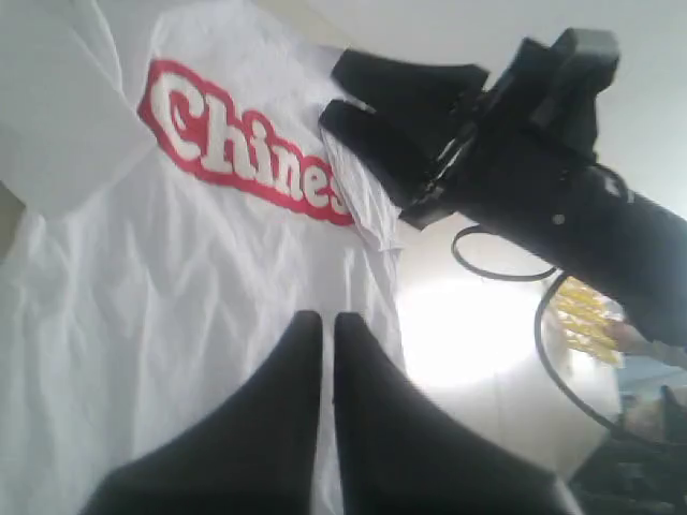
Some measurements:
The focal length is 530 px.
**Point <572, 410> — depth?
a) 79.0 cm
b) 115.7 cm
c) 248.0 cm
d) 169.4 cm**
b) 115.7 cm

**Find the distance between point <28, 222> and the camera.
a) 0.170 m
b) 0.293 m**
b) 0.293 m

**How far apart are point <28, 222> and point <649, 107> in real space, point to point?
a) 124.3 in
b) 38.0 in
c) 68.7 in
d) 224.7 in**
b) 38.0 in

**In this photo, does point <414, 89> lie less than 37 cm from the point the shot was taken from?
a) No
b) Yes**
b) Yes

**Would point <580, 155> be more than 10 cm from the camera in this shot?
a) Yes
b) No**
a) Yes

